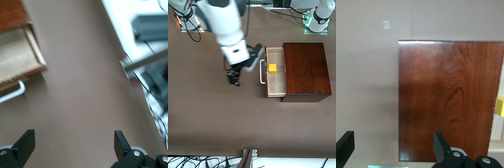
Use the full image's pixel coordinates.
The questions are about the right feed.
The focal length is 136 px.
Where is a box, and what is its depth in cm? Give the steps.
Location: (450, 98)
Edges: (399, 100), (495, 102)
Size in pixels = √((495 - 399)² + (102 - 100)²) = 96 px
True size ≈ 25.0 cm
Depth = focal length × true size / size in pixels = 136 × 25.0 / 96 = 35.4 cm
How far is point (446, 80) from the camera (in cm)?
34.1
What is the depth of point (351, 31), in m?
0.522
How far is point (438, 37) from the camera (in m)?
0.517
